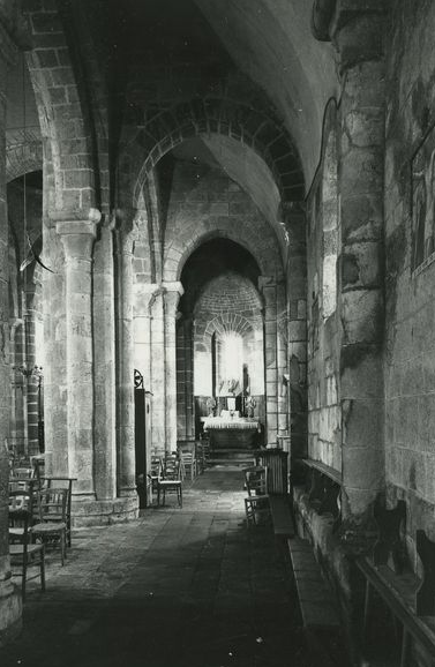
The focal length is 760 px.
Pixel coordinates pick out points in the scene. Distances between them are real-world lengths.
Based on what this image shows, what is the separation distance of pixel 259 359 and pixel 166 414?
323 inches

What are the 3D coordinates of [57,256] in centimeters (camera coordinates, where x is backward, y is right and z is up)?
(-1124, -237, 113)

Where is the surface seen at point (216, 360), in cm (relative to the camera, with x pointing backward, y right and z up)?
(-2602, -4, -93)

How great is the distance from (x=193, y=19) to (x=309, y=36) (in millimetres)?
4249

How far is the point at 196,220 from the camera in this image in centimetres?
1799

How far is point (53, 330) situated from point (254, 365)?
15.1 metres

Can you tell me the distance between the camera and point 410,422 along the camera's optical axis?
4.38 meters

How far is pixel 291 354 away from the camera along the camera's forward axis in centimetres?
1077

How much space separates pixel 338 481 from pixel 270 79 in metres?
6.38

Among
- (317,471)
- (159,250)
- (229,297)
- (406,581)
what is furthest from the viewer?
(229,297)

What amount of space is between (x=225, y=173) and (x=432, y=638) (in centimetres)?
1570

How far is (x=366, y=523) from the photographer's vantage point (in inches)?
196

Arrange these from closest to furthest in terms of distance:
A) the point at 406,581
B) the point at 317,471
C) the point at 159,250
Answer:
the point at 406,581
the point at 317,471
the point at 159,250

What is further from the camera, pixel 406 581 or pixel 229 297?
pixel 229 297

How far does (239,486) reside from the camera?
53.9 feet

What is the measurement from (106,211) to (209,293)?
47.0 ft

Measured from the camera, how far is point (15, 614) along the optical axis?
17.8 ft

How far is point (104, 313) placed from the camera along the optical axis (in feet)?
36.3

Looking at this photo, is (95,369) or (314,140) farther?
(95,369)

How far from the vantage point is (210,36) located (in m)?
11.4

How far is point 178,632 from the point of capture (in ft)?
18.1

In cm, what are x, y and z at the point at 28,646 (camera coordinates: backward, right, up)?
(-522, -129, -214)

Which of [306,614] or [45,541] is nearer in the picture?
[306,614]
